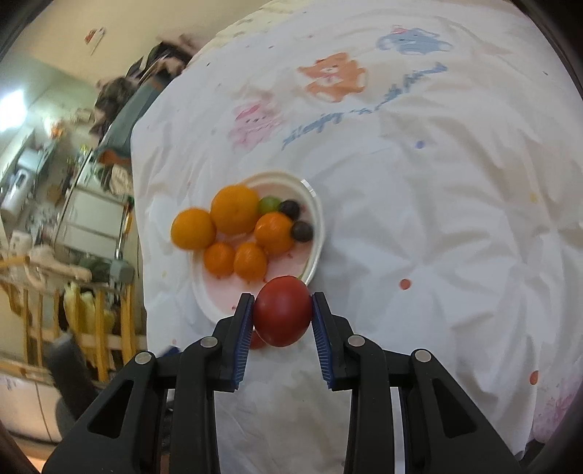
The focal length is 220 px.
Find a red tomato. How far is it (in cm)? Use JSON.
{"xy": [283, 315], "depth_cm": 10.5}
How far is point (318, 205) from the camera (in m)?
0.216
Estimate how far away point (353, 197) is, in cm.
21.1
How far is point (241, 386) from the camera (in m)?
0.214
